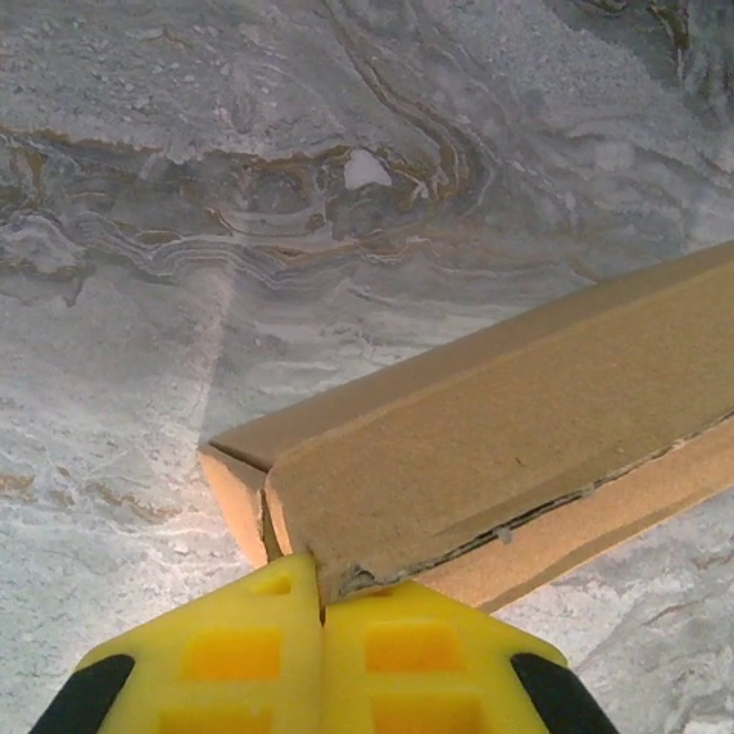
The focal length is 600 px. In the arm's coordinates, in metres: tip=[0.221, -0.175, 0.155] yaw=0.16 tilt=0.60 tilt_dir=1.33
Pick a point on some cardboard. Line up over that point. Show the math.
Cardboard: pixel (583, 419)
Spot straight below the gripper: (225, 498)
Gap right in the picture ≈ 0.052 m
Gap up in the picture ≈ 0.027 m
Picture right, in the arm's axes = (cos(yaw), sin(yaw)) = (cos(0.16), sin(0.16)) = (0.987, 0.159)
Picture up, in the arm's axes = (-sin(yaw), cos(yaw)) = (-0.159, 0.987)
Move = gap right * picture right + gap up * picture up = 0.052 * (0.987, 0.159) + 0.027 * (-0.159, 0.987) = (0.047, 0.035) m
Target = tip + move = (0.221, -0.175) + (0.047, 0.035) = (0.268, -0.140) m
Length of the move = sqrt(0.047^2 + 0.035^2) = 0.059 m
Lined up already (within 0.02 m)? 0.059 >= 0.02, so no
